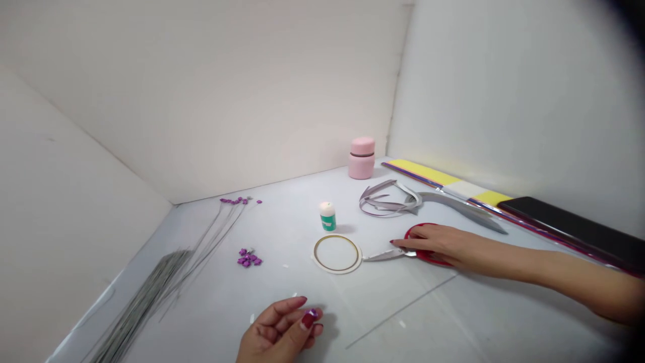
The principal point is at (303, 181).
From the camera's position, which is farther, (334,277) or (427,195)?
(427,195)

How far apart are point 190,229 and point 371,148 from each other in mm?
563

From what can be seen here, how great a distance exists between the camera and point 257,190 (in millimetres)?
518

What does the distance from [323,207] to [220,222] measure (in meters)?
0.294

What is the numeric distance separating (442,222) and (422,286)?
7.08 inches

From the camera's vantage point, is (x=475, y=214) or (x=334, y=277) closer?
(x=334, y=277)

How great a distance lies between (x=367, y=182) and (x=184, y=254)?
0.520 meters

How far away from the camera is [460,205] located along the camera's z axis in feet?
1.194

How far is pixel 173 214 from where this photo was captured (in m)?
0.447

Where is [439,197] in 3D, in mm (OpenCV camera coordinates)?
(342, 53, 394)

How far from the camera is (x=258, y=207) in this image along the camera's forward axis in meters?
0.448

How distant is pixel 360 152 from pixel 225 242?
0.466m

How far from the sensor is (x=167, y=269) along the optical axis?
11.83 inches

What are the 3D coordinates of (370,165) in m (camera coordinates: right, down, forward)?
(0.211, -0.067, 0.492)

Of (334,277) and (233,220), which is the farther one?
(233,220)

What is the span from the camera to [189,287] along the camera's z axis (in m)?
0.271

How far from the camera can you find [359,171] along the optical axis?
19.64 inches

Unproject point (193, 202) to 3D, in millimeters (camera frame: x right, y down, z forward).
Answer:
(-345, 85, 491)

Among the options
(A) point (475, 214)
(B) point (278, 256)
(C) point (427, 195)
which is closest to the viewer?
(B) point (278, 256)

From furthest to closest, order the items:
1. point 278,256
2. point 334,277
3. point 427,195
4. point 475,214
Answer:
1. point 427,195
2. point 475,214
3. point 278,256
4. point 334,277

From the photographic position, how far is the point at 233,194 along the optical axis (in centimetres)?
50.8

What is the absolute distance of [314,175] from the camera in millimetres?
585

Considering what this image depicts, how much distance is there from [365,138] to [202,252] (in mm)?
551
